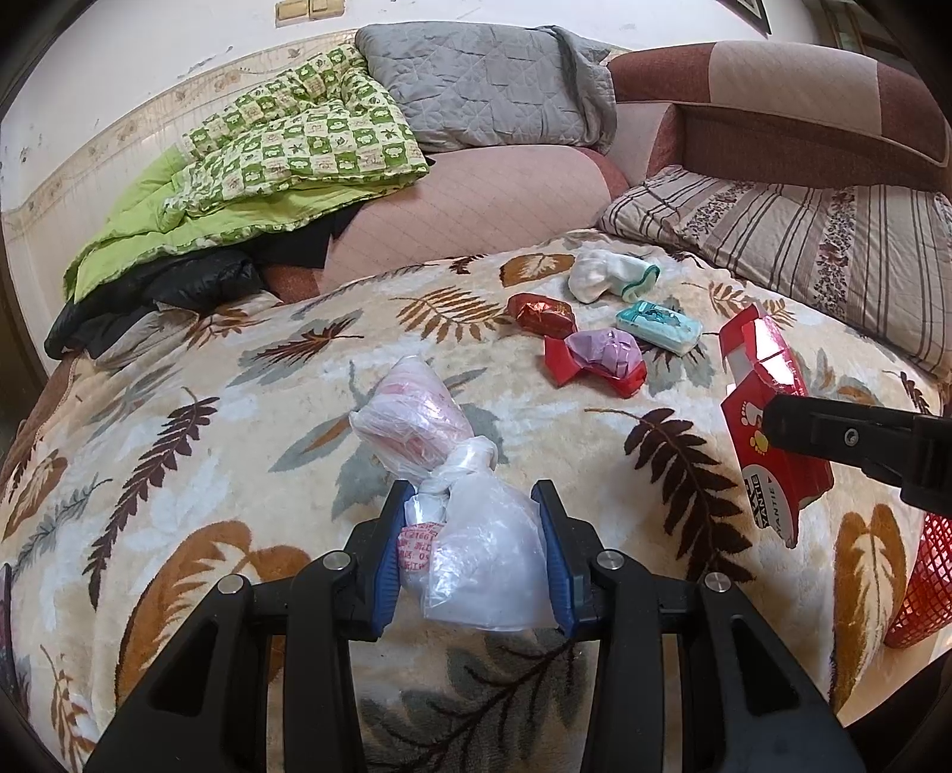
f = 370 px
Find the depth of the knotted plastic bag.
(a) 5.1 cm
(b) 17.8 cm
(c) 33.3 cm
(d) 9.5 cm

d

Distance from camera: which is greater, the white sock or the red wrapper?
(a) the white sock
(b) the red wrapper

a

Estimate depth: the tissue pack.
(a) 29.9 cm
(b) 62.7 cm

a

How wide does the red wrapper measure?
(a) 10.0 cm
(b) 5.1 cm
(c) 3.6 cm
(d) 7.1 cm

c

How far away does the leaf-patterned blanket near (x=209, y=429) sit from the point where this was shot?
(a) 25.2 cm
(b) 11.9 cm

a

